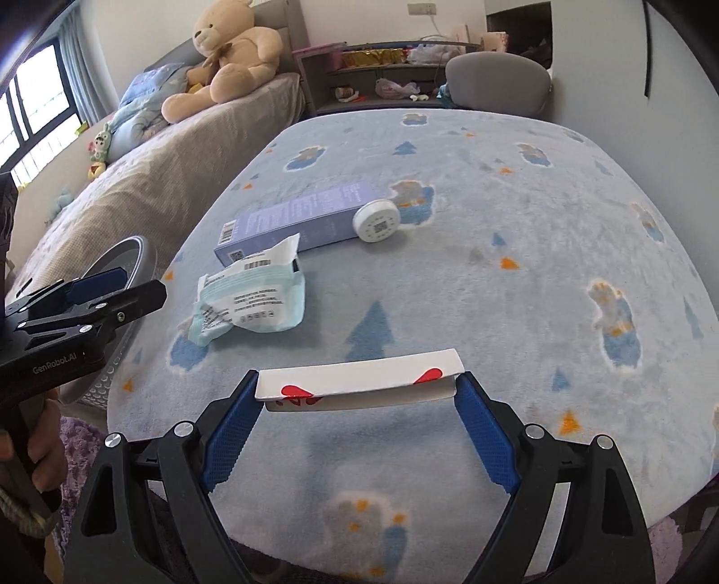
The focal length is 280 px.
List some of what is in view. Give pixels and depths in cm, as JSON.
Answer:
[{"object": "purple box", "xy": [298, 219], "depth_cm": 21.8}, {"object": "grey perforated trash bin", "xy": [130, 264], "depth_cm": 33.1}, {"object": "white round cap", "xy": [376, 221], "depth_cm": 21.1}]

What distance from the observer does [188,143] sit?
0.64m

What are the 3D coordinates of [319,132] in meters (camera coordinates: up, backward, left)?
(0.318, -0.446, 0.077)

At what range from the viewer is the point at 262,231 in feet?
0.71

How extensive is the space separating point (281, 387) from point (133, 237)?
377mm

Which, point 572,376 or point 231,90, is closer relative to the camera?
point 572,376

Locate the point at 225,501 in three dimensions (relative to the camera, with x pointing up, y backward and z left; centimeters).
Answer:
(-12.4, -12.2, 8.4)

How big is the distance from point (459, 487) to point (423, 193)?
264 mm

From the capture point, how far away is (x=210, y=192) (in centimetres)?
78.0

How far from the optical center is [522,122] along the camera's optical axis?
0.41 meters

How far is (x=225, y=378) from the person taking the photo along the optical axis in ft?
0.58

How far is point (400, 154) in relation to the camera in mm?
336

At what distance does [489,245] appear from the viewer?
0.21 meters

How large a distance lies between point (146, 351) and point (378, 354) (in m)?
0.22

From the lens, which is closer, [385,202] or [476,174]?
[385,202]

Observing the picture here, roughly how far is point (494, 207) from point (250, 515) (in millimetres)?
324

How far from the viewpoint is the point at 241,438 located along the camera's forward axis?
0.265ft

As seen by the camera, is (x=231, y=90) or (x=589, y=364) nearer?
(x=589, y=364)
